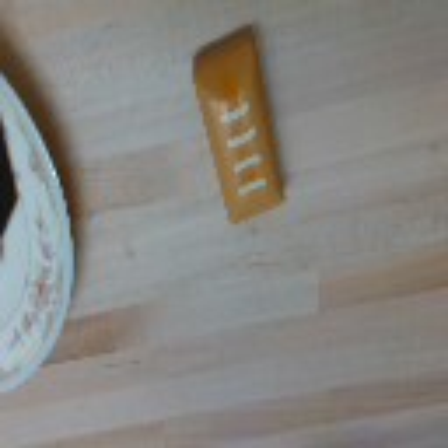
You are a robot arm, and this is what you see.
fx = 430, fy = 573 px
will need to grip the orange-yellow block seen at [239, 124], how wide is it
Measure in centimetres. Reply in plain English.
The width of the orange-yellow block seen at [239, 124] is 4.4cm.

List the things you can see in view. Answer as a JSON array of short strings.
["orange-brown block with pale stripes", "white plate with floral rim", "dark item on the plate", "wooden surface"]

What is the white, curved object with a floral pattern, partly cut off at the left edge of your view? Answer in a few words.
A floral-patterned plate

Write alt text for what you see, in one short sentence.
An orange-brown block with pale stripes lies on a wooden surface beside a partly visible floral plate.

